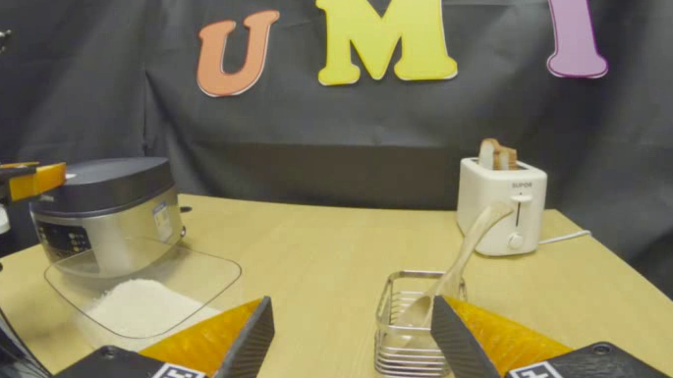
<question>Along the viewing direction, how far away is the white toaster at 483,190, in centimetres? Roughly is fine. Tell me briefly.</question>
<answer>Roughly 50 cm.</answer>
<question>Judging from the image, how far is the cooker at 109,211 from the white toaster at 483,190, in centimetres? Roughly is fine. Tell me briefly.</question>
<answer>Close to 57 cm.</answer>
<question>Let me know the depth of the cooker at 109,211. [centimetres] Roughly is fine. Tell me briefly.</question>
<answer>Depth: 36 cm.</answer>
<question>Along the viewing direction, how far away is point 280,335, in centimetres? Roughly is fine. Tell me briefly.</question>
<answer>Looks like 34 cm.</answer>
